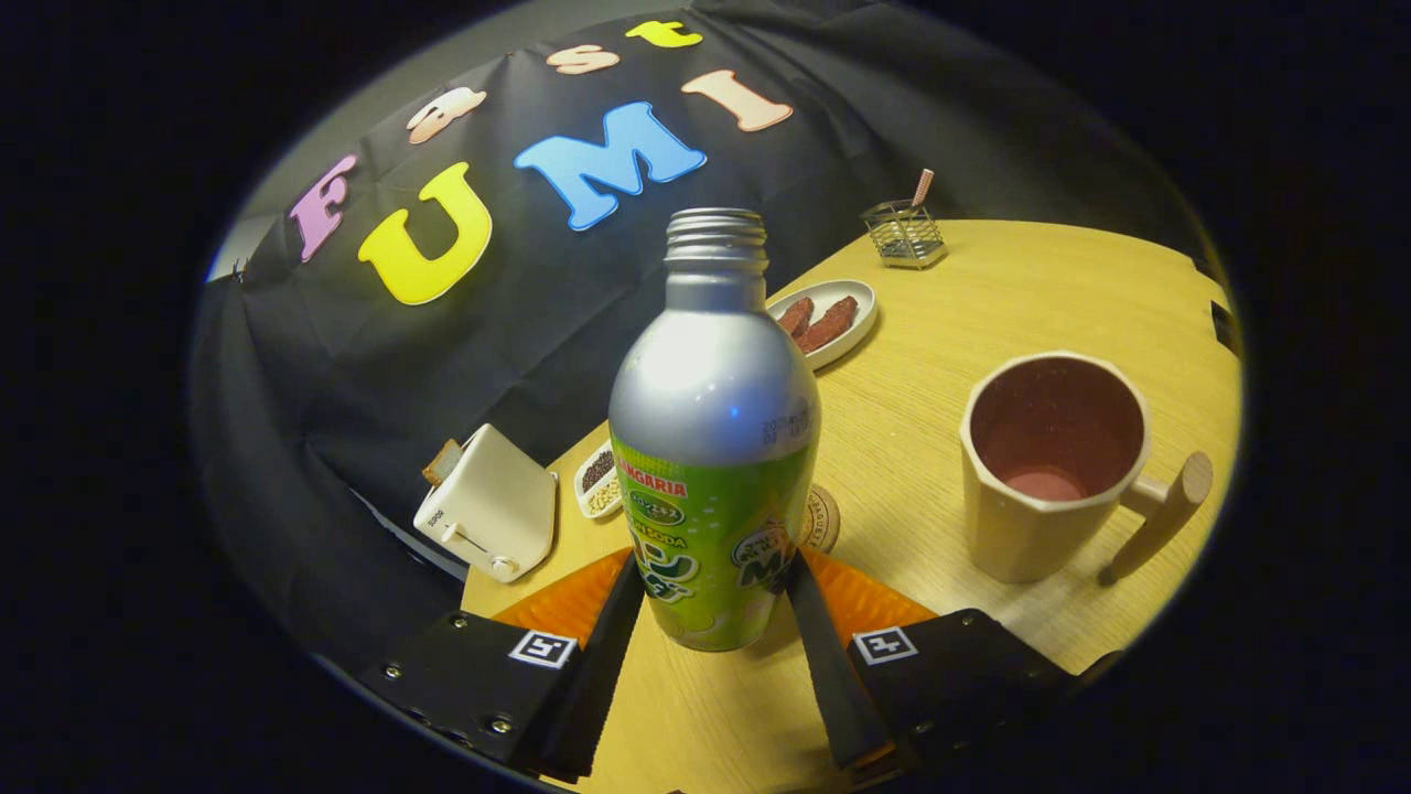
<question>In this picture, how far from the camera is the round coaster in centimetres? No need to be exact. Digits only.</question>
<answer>23</answer>
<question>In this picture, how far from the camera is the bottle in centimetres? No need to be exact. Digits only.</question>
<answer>8</answer>
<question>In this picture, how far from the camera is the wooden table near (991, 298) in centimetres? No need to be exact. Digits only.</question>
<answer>29</answer>
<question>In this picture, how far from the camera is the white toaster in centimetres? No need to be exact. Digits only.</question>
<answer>33</answer>
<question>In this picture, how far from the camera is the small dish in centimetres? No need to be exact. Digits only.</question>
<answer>41</answer>
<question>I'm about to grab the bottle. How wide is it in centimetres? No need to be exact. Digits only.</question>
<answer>6</answer>
